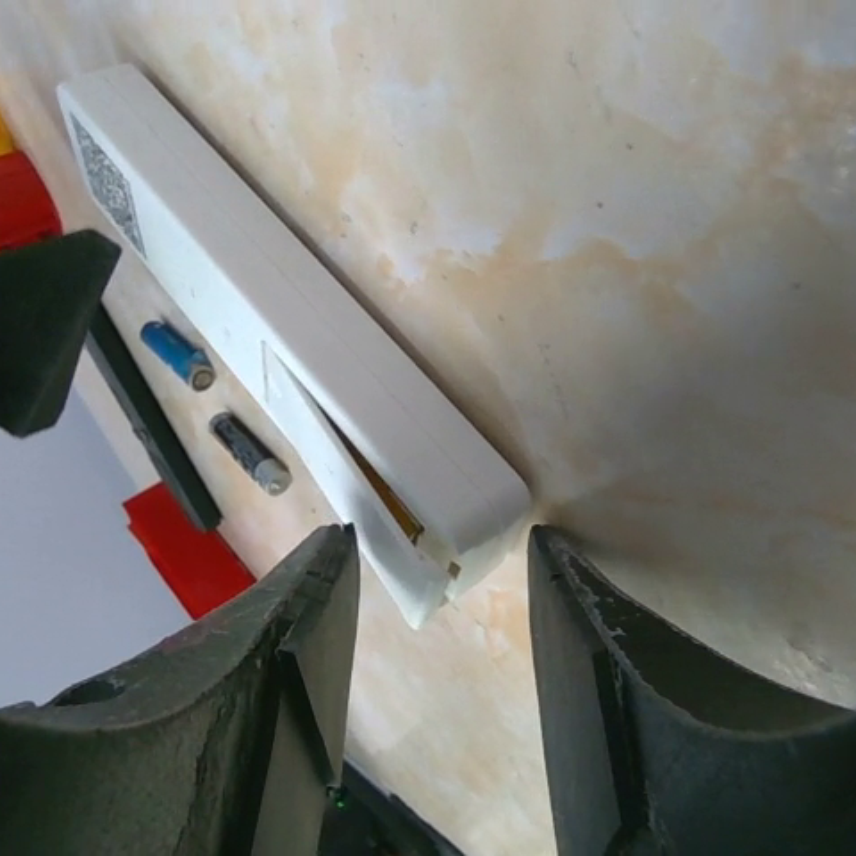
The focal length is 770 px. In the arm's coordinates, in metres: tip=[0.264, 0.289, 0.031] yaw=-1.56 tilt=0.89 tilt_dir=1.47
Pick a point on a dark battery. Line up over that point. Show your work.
Dark battery: pixel (261, 464)
Going straight down, the gripper lands at: (438, 539)
Error right in the picture ≈ -0.111 m
Error up in the picture ≈ -0.077 m (as if seen from straight overhead; perspective puts the point's pixel above the landing spot)
Picture right, in the arm's axes = (cos(yaw), sin(yaw)) = (cos(-1.56), sin(-1.56)) = (0.011, -1.000)
Picture up, in the arm's axes = (-sin(yaw), cos(yaw)) = (1.000, 0.011)
Move = error right × picture right + error up × picture up = -0.111 × (0.011, -1.000) + (-0.077) × (1.000, 0.011) = (-0.078, 0.110) m
New position = tip + move = (0.264, 0.289) + (-0.078, 0.110) = (0.186, 0.399) m
Distance to move = √((-0.078)² + 0.110²) = 0.135 m
Lined up before the move (within 0.02 m)? 0.135 ≥ 0.02, so no
